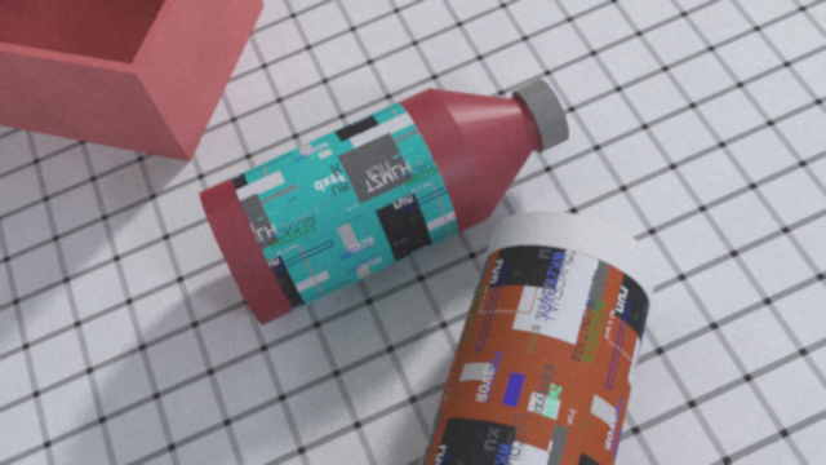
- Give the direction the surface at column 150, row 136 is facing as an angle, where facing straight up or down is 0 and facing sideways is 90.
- 90 deg.
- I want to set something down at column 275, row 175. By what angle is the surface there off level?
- 16 deg.
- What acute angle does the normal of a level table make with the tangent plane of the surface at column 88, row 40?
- 90 deg.
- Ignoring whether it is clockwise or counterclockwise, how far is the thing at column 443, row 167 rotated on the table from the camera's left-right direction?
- 24 deg.
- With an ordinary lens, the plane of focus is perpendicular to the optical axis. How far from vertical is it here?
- 60 deg.
